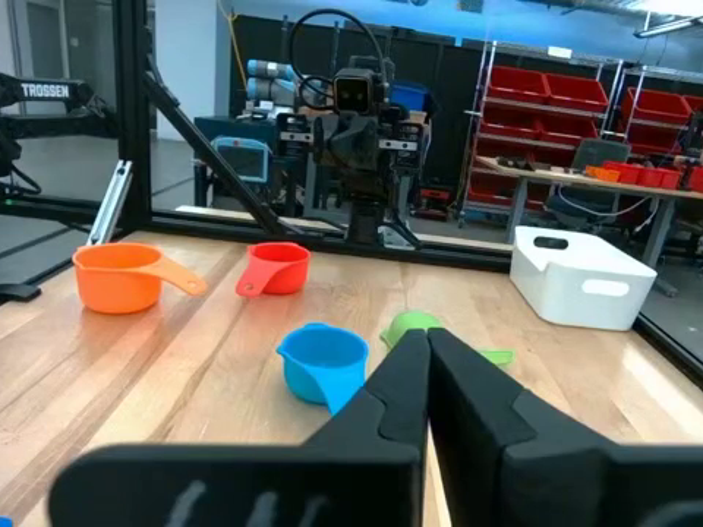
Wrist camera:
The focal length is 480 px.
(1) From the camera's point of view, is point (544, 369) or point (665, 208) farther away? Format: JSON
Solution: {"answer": "point (665, 208)"}
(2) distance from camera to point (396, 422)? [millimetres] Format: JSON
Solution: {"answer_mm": 63}
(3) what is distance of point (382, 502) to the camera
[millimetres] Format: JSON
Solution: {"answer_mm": 36}
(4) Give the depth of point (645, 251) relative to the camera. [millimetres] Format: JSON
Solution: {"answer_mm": 3416}
